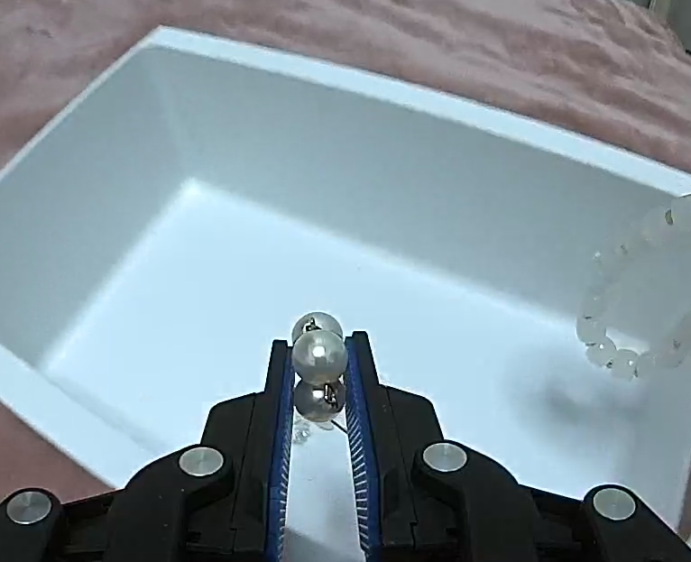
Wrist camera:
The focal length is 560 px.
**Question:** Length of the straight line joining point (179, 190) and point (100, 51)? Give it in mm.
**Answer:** 163 mm.

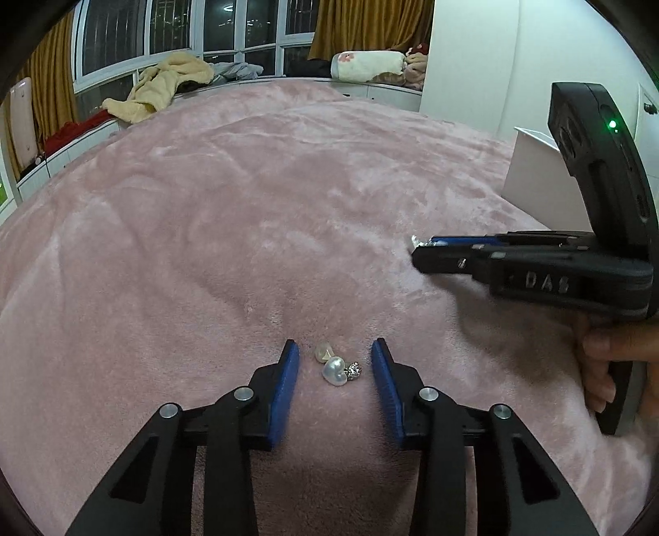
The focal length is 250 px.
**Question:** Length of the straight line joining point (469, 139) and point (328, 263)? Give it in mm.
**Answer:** 453 mm.

